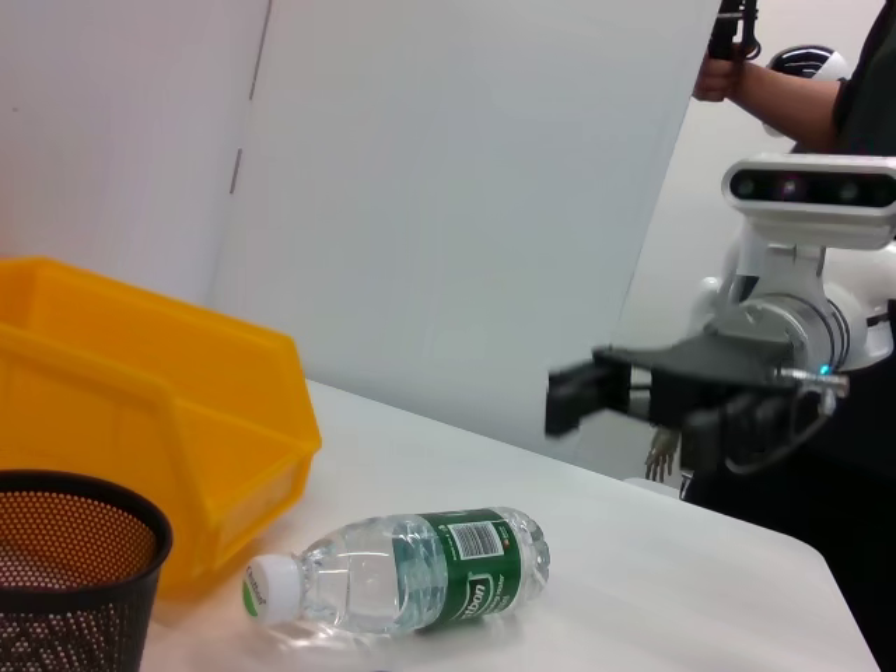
**Question:** How about the bottle, does it exceed 10 cm across? Answer yes or no.
**Answer:** no

